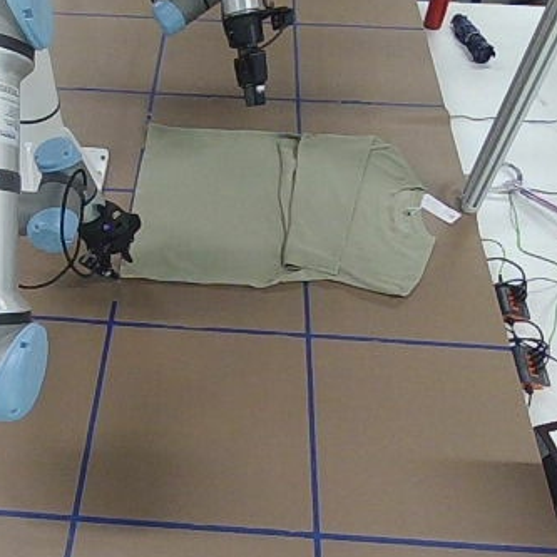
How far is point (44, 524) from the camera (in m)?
1.014
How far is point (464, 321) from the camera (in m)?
1.258
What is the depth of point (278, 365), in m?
1.195
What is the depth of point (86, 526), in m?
1.014
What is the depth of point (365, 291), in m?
1.299
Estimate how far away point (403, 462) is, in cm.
108.3
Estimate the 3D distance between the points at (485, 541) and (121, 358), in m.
0.708
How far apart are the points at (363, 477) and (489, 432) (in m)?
0.257
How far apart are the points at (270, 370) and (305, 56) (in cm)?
113.0
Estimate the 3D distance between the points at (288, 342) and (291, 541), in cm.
39.7
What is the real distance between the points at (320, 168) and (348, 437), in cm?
73.3
